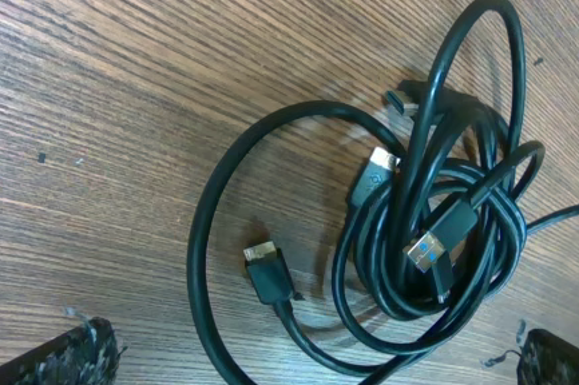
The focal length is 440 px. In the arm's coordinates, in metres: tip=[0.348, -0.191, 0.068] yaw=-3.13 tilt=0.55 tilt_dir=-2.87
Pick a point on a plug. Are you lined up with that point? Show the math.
Plug: pixel (268, 272)
Where the gripper would land: (209, 223)
Gap right in the image ≈ 0.018 m
Gap up in the image ≈ -0.020 m
Image right, in the arm's axes = (cos(yaw), sin(yaw)) = (cos(-3.13), sin(-3.13)) = (-1.000, -0.012)
Image up, in the arm's axes = (-sin(yaw), cos(yaw)) = (0.012, -1.000)
Move = gap right × image right + gap up × image up = 0.018 × (-1.000, -0.012) + (-0.020) × (0.012, -1.000) = (-0.018, 0.020) m
New position = tip + move = (0.348, -0.191) + (-0.018, 0.020) = (0.330, -0.171) m
Length of the move = √((-0.018)² + 0.020²) = 0.027 m
Lined up (within 0.02 m)? 0.027 ≥ 0.02, so no
